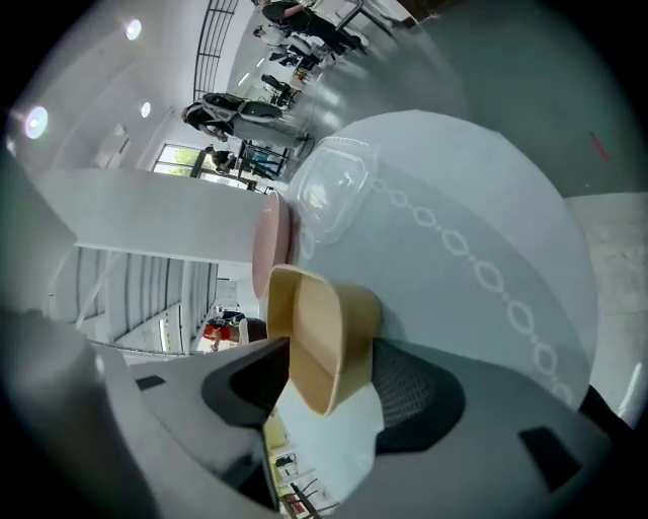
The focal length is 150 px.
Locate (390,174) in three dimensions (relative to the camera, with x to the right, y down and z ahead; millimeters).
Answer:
(55, -76, 115)

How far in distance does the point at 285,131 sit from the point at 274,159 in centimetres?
108.6

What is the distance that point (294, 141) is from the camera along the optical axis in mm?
1483

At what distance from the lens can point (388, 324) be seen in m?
0.109

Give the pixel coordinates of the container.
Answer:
(326, 323)

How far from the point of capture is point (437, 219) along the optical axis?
85mm

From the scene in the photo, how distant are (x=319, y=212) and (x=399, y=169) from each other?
12.1 centimetres

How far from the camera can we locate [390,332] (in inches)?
4.20

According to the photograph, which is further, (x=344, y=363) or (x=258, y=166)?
(x=258, y=166)

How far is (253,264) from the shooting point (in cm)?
42.6

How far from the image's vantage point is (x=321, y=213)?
202mm

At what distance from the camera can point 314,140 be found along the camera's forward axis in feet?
4.595

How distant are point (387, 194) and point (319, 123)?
198.4 centimetres

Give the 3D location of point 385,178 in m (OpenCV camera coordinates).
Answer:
(0.051, -0.074, 0.119)

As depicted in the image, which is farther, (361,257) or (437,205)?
(361,257)

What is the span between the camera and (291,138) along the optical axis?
143.7 centimetres

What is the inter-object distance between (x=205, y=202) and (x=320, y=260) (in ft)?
1.475

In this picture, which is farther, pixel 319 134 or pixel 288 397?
pixel 319 134
